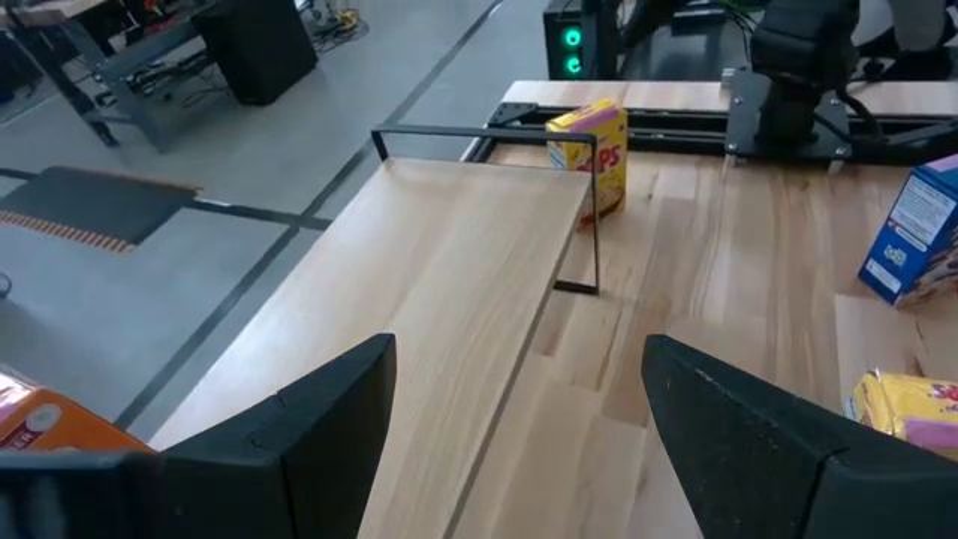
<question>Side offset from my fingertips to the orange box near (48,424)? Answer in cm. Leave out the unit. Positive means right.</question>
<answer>-16.6</answer>
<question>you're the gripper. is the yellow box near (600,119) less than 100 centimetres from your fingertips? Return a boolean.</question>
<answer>true</answer>
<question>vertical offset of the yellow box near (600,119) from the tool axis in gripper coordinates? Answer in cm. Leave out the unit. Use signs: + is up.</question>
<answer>3.6</answer>
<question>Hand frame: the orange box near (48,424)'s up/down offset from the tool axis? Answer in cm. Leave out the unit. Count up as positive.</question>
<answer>-5.5</answer>
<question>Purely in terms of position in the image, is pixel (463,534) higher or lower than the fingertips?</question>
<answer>lower</answer>
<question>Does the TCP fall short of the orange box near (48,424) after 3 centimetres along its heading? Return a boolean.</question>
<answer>true</answer>
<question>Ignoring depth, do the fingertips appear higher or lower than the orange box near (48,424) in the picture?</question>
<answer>higher</answer>
